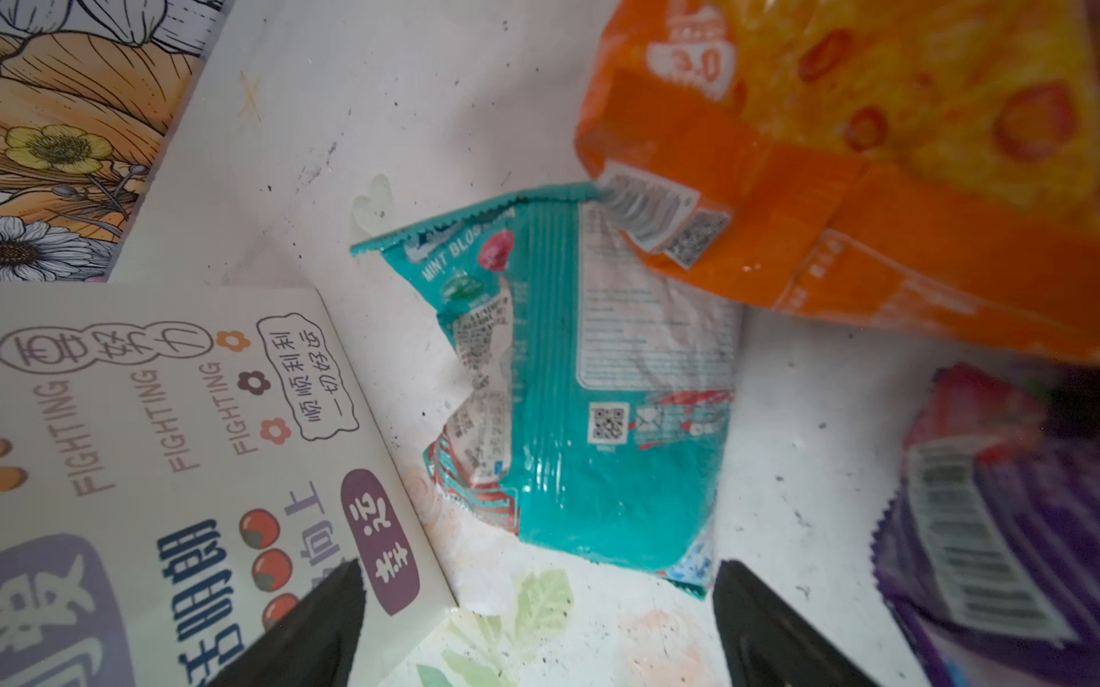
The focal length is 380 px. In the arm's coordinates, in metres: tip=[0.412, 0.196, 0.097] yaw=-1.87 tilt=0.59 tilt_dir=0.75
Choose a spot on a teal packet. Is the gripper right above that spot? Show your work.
Teal packet: pixel (582, 442)
Spot straight below the gripper: (586, 516)
Gap right in the image ≈ 0.000 m
Gap up in the image ≈ 0.025 m
Image right, in the arm's axes = (cos(yaw), sin(yaw)) = (cos(-1.87), sin(-1.87)) = (-0.295, -0.956)
Image up, in the arm's axes = (-sin(yaw), cos(yaw)) = (0.956, -0.295)
Move = gap right × image right + gap up × image up = 0.000 × (-0.295, -0.956) + 0.025 × (0.956, -0.295) = (0.024, -0.007) m
Target = tip + move = (0.412, 0.196) + (0.024, -0.007) = (0.436, 0.189) m
Distance to move = √(0.024² + (-0.007)²) = 0.025 m
Lined up (within 0.02 m)? 0.025 ≥ 0.02, so no
